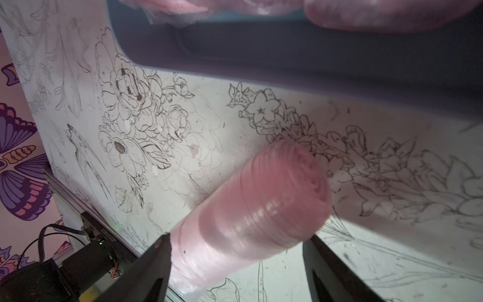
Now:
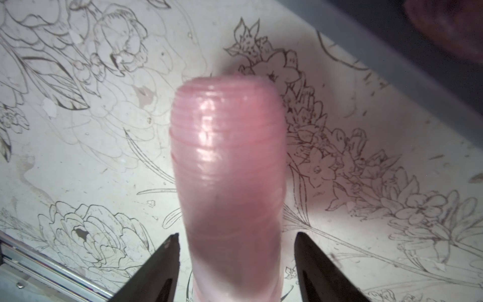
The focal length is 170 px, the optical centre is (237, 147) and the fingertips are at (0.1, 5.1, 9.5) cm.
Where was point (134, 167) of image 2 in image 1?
[199, 200]
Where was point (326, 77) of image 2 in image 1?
[300, 95]
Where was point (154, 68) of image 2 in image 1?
[195, 131]
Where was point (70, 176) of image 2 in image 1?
[169, 212]
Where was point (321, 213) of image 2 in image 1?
[357, 219]
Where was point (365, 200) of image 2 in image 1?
[402, 197]
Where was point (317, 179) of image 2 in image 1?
[334, 184]
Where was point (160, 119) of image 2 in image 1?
[204, 162]
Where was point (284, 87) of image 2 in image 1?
[272, 114]
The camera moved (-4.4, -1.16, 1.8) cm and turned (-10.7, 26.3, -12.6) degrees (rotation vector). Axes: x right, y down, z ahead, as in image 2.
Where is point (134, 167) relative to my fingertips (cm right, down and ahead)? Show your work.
Match in image 1: (199, 200)
Lens distortion: small
With the camera's turn undone = (199, 200) rotated by (10.7, -26.3, 12.6) degrees = (94, 154)
Disparity in x = 94 − 134 = -40 px
Pixels from centre = 94 − 237 = -143 px
Depth = (focal length × move right − pixels from centre × move ahead) ÷ disparity = (170 × (-4.4) − (-143) × 1.8) ÷ (-40) = (-748 − (-257.4)) ÷ (-40) = -490.6 ÷ (-40) = 12.3 cm
Right of the camera = (x − centre x) × depth ÷ focal length = (134 − 237) × 12.3 ÷ 170 = -7.5 cm
Down from the camera = (y − centre y) × depth ÷ focal length = (167 − 147) × 12.3 ÷ 170 = 1.4 cm
Offset = (right, down, depth) − fingertips = (-7.5, 1.4, 12.3) − (0.1, 5.1, 9.5) = (-7.6, -3.7, 2.8) cm
Between the fingers? no
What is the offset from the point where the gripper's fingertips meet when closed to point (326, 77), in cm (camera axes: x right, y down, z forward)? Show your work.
Match in image 1: (300, 95)
Lens distortion: small
With the camera's turn undone = (300, 95) rotated by (10.7, -26.3, 12.6) degrees = (234, 70)
Disparity in x = 234 − 326 = -92 px
Pixels from centre = 234 − 237 = -3 px
Depth = (focal length × move right − pixels from centre × move ahead) ÷ disparity = (170 × (-4.4) − (-3) × 1.8) ÷ (-92) = (-748 − (-5.4)) ÷ (-92) = -742.6 ÷ (-92) = 8.1 cm
Right of the camera ≈ 4.3 cm
Down from the camera ≈ -3.1 cm
Offset = (right, down, depth) − fingertips = (4.3, -3.1, 8.1) − (0.1, 5.1, 9.5) = (4.2, -8.2, -1.4) cm
Between the fingers? no
